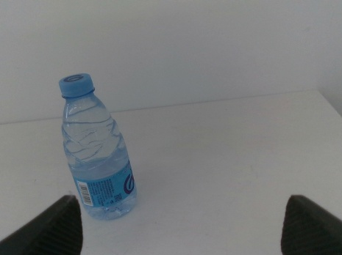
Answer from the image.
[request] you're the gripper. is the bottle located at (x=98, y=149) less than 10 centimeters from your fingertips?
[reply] No
